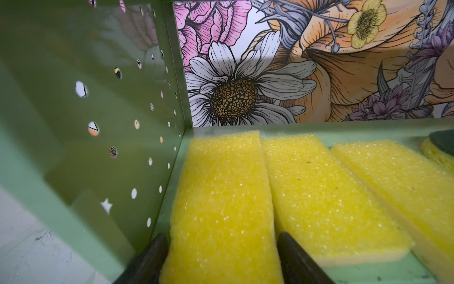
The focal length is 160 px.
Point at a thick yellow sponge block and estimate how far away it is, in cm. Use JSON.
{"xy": [223, 245], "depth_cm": 8.3}
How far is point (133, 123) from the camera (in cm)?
10.3
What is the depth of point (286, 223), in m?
0.102
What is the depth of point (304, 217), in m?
0.105
